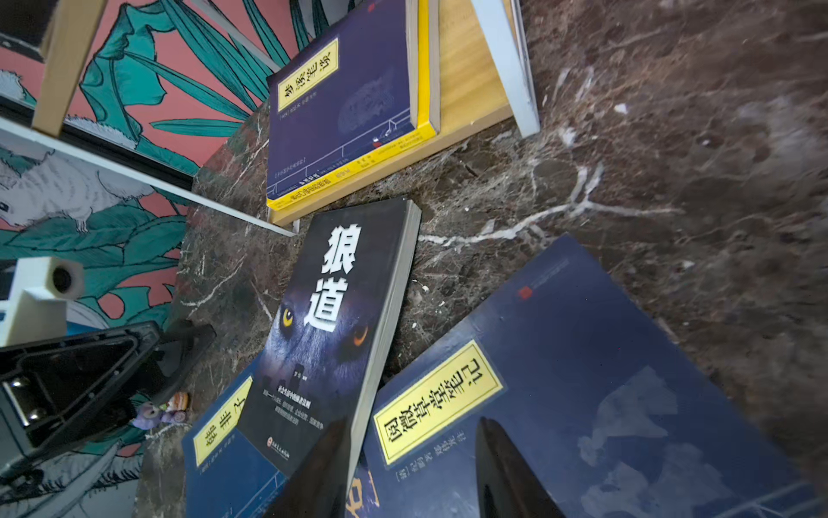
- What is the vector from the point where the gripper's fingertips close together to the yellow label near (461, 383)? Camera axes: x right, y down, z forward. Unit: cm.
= [3.2, 1.5, 8.3]
